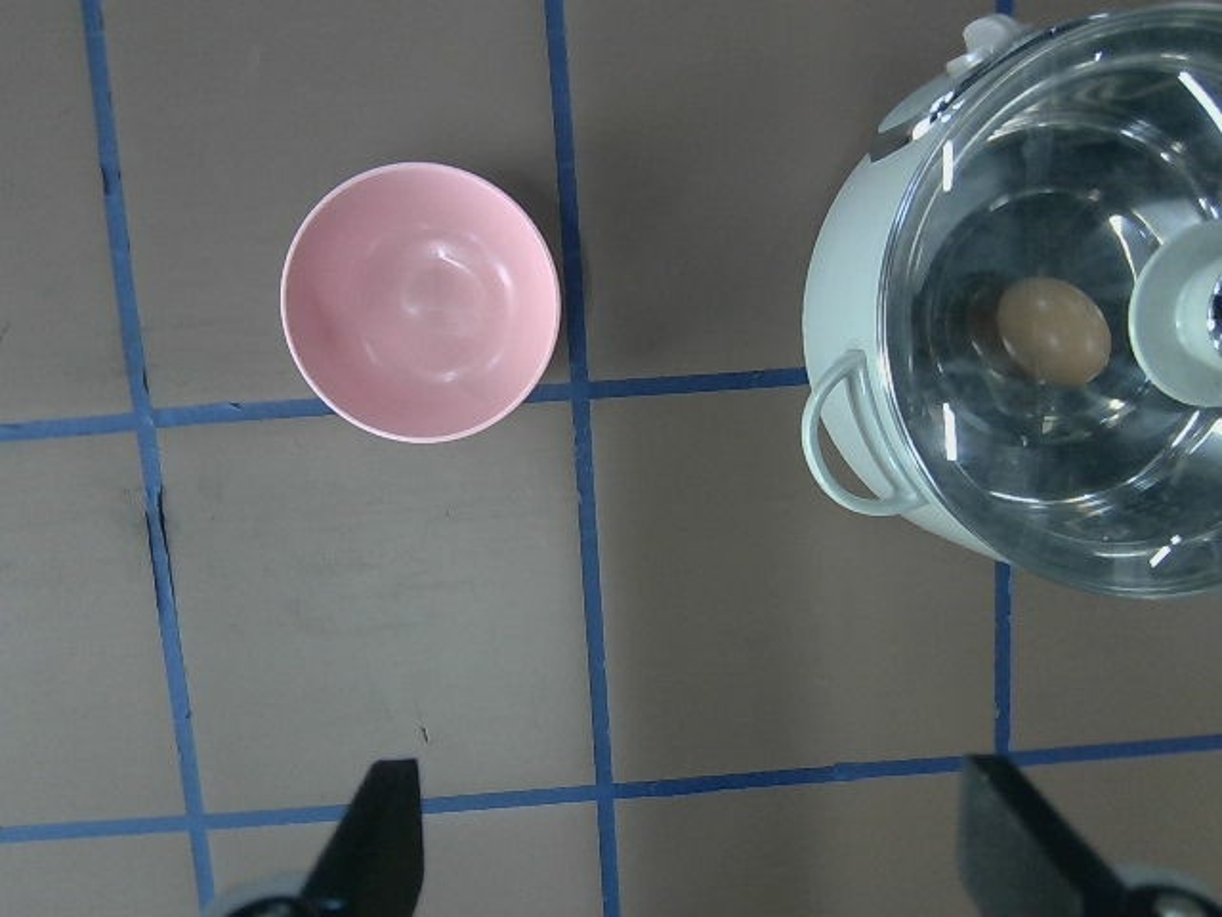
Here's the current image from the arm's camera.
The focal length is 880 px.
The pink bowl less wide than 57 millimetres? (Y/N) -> N
